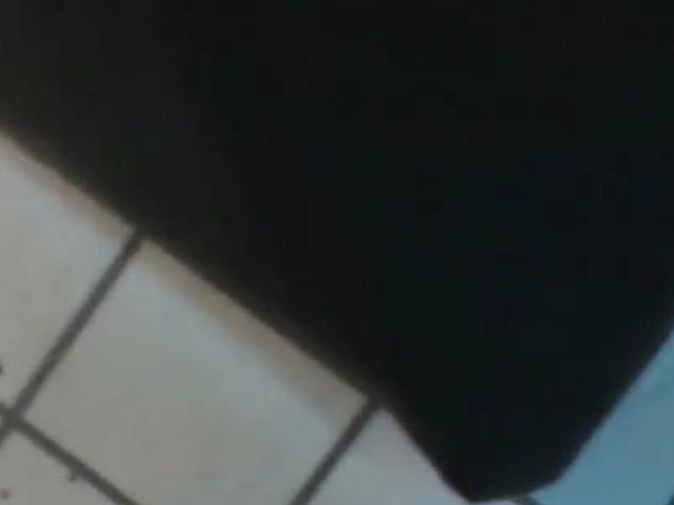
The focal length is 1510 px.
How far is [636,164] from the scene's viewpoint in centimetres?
24.2

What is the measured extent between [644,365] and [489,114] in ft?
0.161

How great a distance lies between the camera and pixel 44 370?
26.0 cm

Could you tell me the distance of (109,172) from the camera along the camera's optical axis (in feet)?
0.827

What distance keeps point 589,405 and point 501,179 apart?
1.57 inches

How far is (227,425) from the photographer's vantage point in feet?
0.853

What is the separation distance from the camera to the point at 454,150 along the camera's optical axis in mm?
242

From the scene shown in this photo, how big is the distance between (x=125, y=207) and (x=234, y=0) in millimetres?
40

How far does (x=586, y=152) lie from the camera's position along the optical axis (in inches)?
9.53

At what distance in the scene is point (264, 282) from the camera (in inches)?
9.90

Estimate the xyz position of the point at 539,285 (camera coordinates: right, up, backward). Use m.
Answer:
(0.032, -0.005, -0.246)

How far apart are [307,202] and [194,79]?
2.7cm

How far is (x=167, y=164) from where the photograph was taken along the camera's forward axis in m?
0.248

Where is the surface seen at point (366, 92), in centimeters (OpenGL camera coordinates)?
(0.4, 2.5, -24.1)

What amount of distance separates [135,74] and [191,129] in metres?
0.013

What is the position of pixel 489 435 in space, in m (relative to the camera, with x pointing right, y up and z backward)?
(0.025, -0.030, -0.250)

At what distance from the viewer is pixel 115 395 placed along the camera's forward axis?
26.0 centimetres

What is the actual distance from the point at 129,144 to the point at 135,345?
0.118 feet
